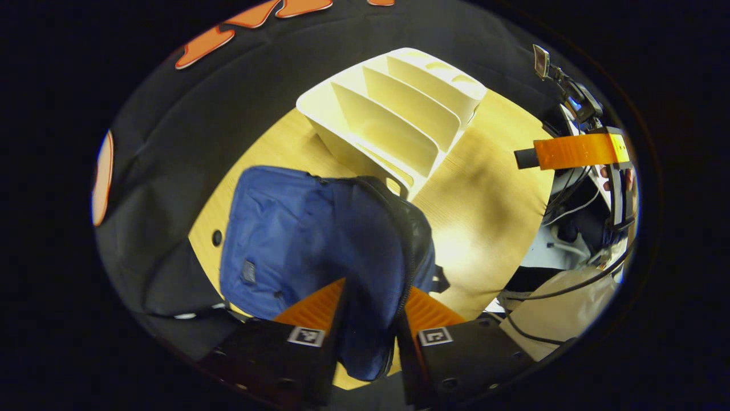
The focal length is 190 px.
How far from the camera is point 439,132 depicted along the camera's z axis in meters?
0.317

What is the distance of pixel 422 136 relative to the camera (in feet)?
0.794

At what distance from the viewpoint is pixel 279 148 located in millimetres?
428

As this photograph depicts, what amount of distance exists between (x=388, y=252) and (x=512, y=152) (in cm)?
47.5

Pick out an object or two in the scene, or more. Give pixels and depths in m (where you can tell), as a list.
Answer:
- light wooden tabletop (485, 200): 0.323 m
- blue fabric schoolbag (296, 234)

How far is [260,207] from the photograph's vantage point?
0.291 meters

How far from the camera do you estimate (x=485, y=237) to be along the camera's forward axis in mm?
305

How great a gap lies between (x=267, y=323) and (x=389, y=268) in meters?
0.080

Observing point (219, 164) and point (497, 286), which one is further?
point (219, 164)

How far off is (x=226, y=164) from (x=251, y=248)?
13.20 inches

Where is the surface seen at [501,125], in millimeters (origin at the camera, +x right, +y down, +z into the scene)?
(391, -271, 357)

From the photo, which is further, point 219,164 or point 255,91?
point 219,164

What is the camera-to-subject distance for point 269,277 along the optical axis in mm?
259

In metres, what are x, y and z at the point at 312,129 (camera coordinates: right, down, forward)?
(-0.138, -0.238, 0.427)

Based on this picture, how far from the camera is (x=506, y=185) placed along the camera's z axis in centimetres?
32.1

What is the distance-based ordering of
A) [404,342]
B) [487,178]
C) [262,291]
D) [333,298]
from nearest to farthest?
[404,342] → [333,298] → [262,291] → [487,178]

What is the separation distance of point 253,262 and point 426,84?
0.553 m

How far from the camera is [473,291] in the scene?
0.925ft
